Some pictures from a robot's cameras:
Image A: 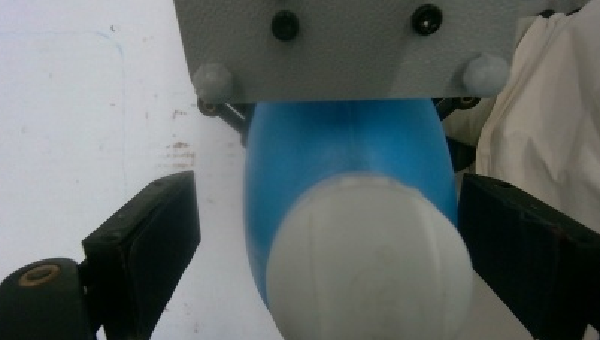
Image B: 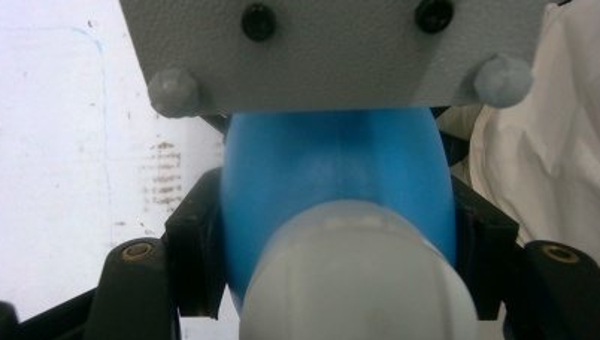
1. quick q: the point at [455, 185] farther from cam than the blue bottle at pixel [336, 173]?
Yes.
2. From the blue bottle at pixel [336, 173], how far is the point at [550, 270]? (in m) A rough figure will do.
0.05
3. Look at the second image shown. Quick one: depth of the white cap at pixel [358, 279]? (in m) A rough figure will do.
0.05
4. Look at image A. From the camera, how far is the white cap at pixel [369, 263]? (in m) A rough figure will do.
0.05
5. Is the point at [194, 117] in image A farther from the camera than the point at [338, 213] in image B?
Yes.
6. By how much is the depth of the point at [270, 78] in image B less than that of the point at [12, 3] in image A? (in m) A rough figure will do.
0.28
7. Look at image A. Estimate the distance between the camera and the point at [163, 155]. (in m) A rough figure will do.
0.34
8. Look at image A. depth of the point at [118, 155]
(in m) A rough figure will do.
0.34
